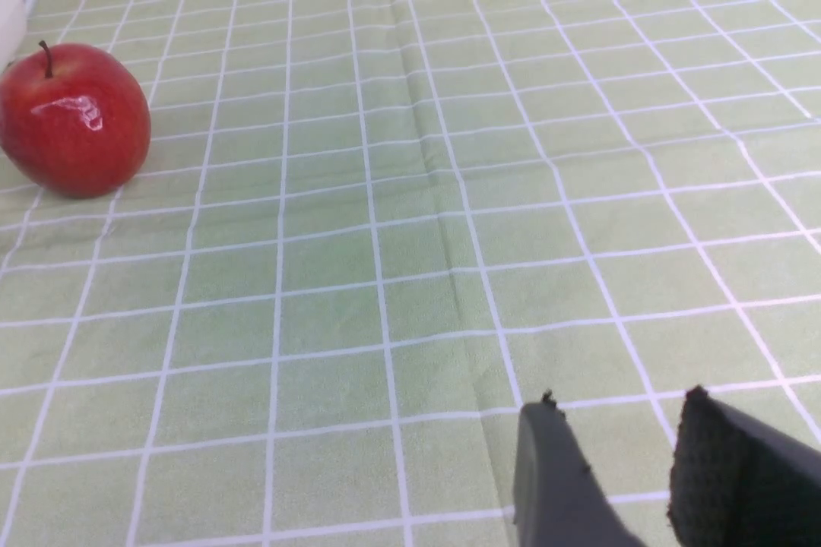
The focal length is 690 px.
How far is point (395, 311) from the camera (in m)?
0.306
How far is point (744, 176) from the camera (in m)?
0.342
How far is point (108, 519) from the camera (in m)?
0.250
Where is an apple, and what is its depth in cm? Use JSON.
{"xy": [72, 120], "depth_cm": 35.4}
